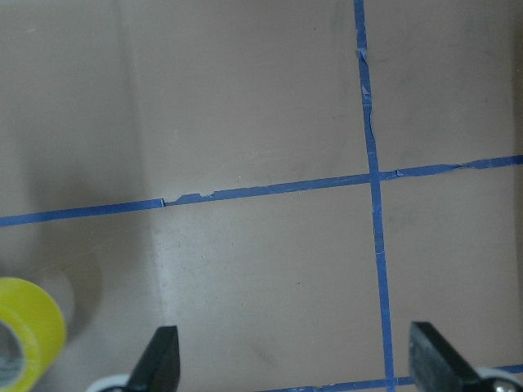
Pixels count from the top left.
The distance separating the roll at (33, 334) from the fingertips is 0.286m.
